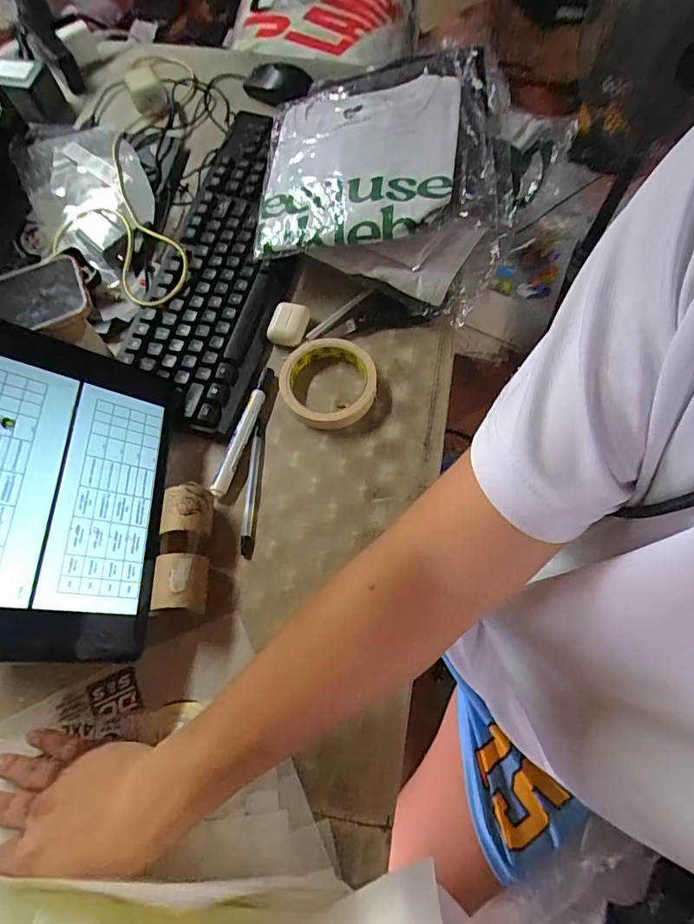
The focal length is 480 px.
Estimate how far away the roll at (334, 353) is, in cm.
47.8
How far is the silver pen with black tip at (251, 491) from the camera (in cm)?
45.2
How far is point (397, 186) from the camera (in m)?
0.481
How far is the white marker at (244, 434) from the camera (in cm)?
46.3
